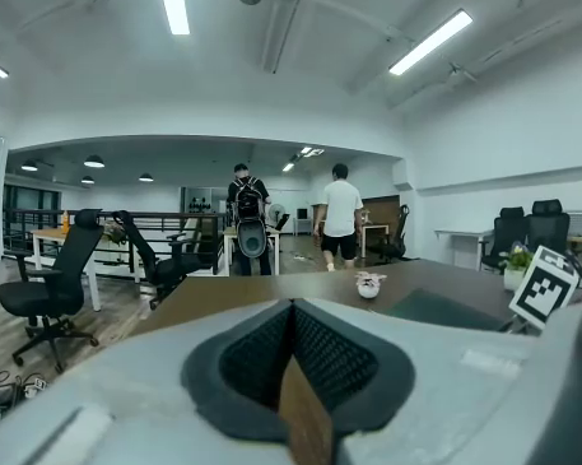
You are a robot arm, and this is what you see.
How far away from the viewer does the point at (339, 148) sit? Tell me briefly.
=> 295 centimeters.
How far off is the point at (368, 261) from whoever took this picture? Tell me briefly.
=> 388 centimeters, roughly.
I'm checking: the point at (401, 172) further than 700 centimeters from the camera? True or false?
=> false
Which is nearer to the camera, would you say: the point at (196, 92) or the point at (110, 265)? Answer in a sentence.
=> The closer one is the point at (196, 92).
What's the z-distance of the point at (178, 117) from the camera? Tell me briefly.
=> 218 centimeters.
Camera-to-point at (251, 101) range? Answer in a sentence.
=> It's roughly 242 centimeters from the lens.
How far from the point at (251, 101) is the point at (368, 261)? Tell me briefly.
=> About 369 centimeters apart.
